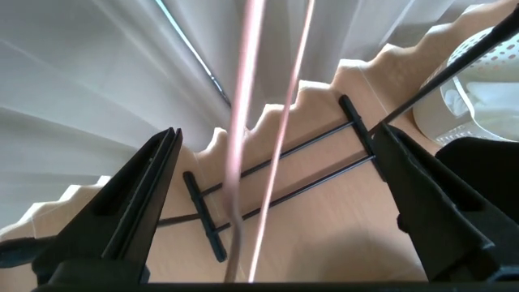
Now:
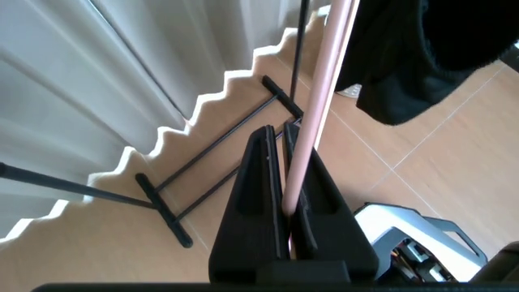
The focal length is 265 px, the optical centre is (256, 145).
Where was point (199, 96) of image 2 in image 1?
[266, 105]
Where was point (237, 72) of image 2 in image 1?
[313, 83]
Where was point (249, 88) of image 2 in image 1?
[322, 104]
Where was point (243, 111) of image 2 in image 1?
[310, 130]
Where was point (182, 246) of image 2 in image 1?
[216, 260]
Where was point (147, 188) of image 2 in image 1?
[193, 190]
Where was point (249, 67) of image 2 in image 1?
[329, 80]
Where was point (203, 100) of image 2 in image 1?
[269, 108]
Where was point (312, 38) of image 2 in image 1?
[411, 59]
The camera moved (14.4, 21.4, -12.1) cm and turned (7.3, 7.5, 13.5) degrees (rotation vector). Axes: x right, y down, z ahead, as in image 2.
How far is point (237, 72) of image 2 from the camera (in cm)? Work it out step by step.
In image 1: (313, 83)
Lens distortion: small
Corrected for the turn = (313, 83) rotated by (-7.3, -7.5, -13.5) degrees = (265, 111)
Shift in y = 111 − 72 = 39 px
Pixels from centre = 111 − 145 = -34 px
Depth = (focal length × move down − pixels from centre × move ahead) / shift = (265 × 21.4 − (-34) × (-12.1)) / 39 = (5671 − 411.4) / 39 = 5259.6 / 39 = 134.9 cm
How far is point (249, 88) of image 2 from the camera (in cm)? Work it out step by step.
In image 1: (322, 104)
Lens distortion: small
Corrected for the turn = (322, 104) rotated by (-7.3, -7.5, -13.5) degrees = (279, 129)
Shift in y = 129 − 88 = 41 px
Pixels from centre = 129 − 145 = -16 px
Depth = (focal length × move down − pixels from centre × move ahead) / shift = (265 × 21.4 − (-16) × (-12.1)) / 41 = (5671 − 193.6) / 41 = 5477.4 / 41 = 133.6 cm
